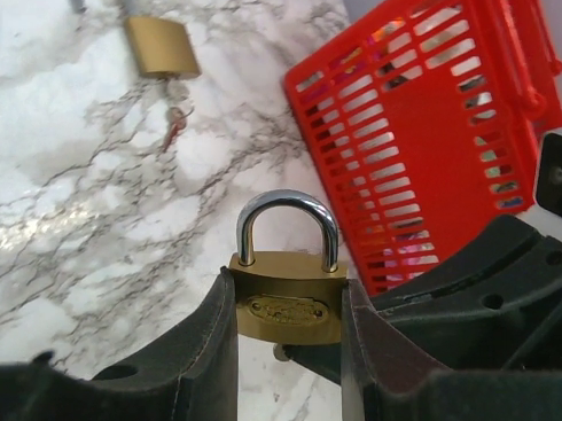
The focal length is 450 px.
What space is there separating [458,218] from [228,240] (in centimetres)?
22.1

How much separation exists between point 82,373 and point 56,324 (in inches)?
1.36

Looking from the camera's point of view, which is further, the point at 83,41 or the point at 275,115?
the point at 275,115

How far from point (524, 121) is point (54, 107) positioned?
349 mm

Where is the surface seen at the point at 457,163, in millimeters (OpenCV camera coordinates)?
(164, -44, 409)

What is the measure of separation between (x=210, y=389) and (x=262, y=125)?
1.461 feet

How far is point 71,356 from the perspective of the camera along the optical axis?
0.281 m

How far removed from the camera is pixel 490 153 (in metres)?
0.393

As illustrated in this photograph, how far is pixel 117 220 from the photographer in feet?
1.071

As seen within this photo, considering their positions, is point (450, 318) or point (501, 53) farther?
point (501, 53)

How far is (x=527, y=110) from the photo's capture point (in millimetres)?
346

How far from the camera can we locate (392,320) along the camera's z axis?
0.543 feet

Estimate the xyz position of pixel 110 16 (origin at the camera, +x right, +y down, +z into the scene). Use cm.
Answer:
(-13.1, -15.0, 36.5)

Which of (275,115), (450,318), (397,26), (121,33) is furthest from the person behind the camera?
(275,115)

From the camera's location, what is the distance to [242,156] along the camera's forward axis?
43.9 cm

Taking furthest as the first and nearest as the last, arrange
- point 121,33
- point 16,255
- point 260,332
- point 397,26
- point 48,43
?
point 397,26
point 121,33
point 48,43
point 16,255
point 260,332

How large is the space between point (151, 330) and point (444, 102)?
1.014 ft

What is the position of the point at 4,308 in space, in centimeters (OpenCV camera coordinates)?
(-15.6, 5.5, 26.1)

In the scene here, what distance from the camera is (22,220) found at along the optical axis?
28.0cm

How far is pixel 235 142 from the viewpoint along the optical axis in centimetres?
43.7

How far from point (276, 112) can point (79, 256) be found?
271mm

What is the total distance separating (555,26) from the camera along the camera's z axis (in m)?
0.582

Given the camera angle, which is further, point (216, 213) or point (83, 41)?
point (216, 213)
